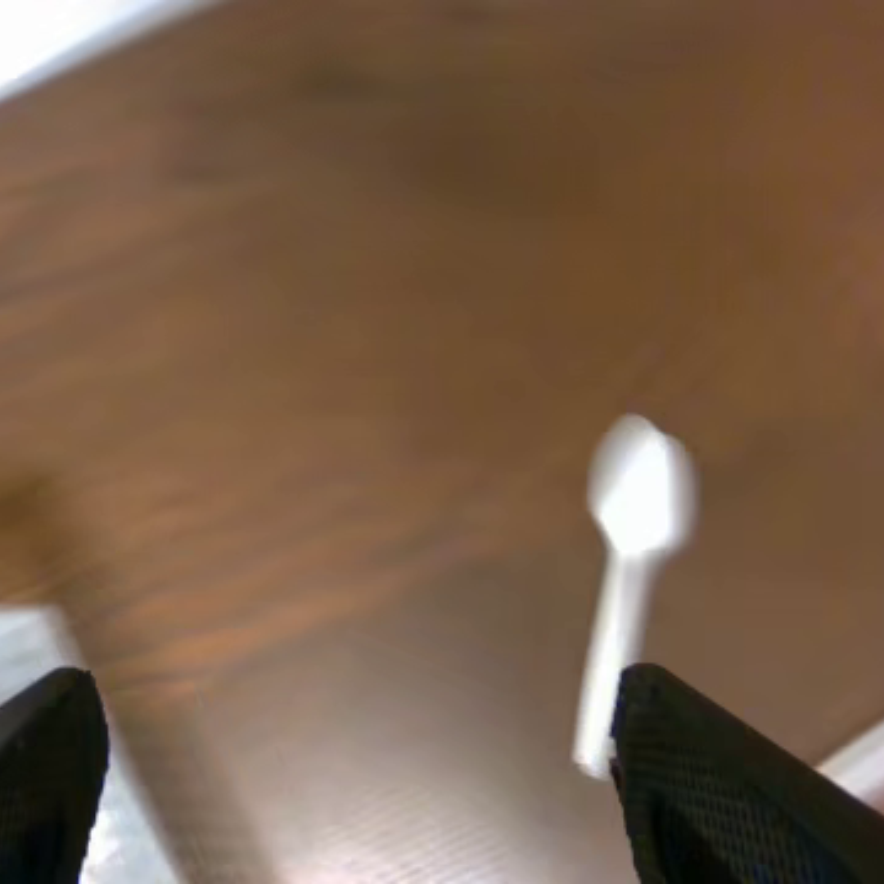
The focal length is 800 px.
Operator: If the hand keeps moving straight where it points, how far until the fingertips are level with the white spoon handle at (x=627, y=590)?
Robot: 24.8 centimetres.
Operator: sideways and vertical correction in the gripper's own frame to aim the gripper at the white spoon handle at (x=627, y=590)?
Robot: Right: 13.5 centimetres; down: 15.5 centimetres.
